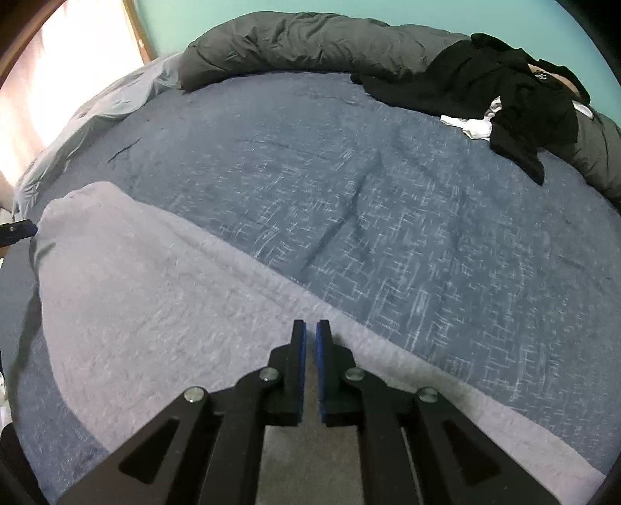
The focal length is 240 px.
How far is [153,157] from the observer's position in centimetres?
33.5

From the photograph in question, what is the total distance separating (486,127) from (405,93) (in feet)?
0.565

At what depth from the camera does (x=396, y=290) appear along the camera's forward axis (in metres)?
0.171

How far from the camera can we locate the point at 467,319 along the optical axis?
0.496 feet

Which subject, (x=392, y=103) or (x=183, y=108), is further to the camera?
(x=183, y=108)

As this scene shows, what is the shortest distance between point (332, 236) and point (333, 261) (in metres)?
0.026

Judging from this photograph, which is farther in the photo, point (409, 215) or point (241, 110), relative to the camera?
point (241, 110)

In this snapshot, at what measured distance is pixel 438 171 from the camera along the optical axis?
241mm

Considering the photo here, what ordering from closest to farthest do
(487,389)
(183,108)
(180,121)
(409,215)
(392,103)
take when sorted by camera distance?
(487,389) → (409,215) → (392,103) → (180,121) → (183,108)

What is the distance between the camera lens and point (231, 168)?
267 mm

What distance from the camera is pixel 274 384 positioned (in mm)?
74

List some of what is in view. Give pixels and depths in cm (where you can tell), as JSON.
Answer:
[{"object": "dark grey rolled duvet", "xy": [302, 43]}, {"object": "blue flecked cover", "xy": [387, 202], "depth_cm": 21.8}]

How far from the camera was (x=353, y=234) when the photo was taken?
0.657ft

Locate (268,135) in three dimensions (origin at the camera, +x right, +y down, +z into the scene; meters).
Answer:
(-0.059, -0.187, 0.303)

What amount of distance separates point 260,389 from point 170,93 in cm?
105.0

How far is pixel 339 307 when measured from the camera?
0.550ft

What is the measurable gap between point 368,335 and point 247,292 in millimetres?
88

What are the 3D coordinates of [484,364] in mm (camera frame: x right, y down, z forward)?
(130, 74, 130)
